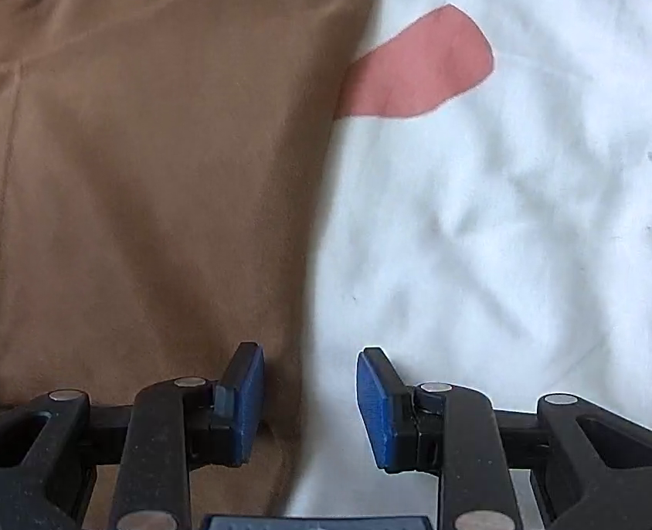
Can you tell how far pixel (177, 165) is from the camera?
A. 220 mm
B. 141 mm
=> A. 220 mm
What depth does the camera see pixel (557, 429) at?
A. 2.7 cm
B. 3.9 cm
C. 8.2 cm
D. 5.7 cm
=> C. 8.2 cm
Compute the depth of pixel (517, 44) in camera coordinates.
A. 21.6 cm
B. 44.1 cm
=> A. 21.6 cm
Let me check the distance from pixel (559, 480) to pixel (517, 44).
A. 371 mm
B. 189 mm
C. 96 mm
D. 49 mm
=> B. 189 mm
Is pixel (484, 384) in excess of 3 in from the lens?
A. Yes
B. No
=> A. Yes
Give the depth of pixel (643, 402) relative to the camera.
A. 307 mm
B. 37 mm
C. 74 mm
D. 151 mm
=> D. 151 mm
